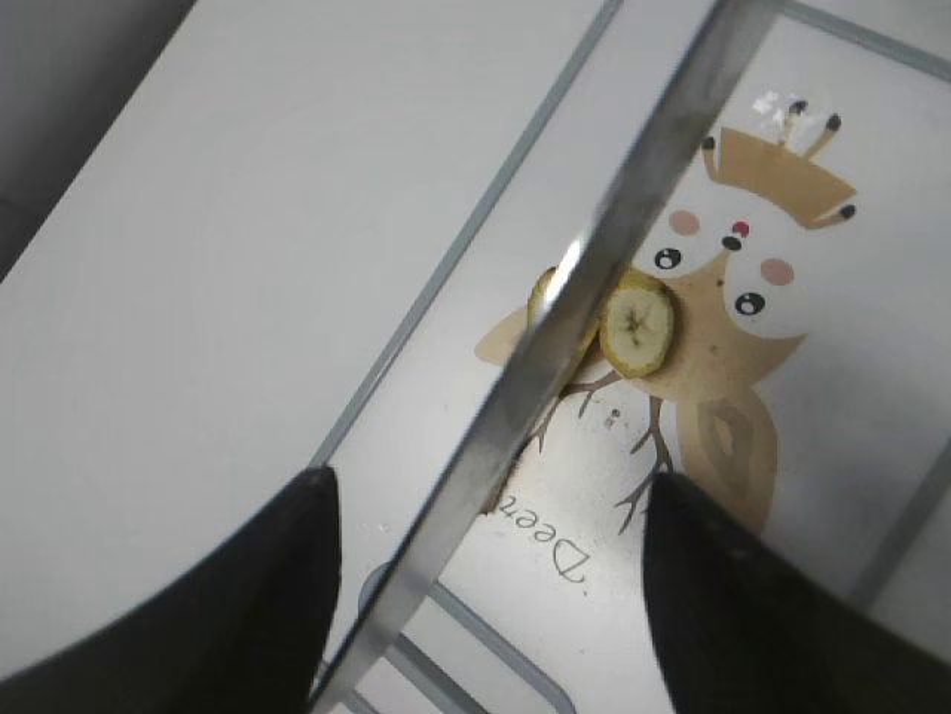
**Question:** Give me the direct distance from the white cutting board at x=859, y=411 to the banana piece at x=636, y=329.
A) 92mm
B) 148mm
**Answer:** A)

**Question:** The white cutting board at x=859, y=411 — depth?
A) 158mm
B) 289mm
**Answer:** B)

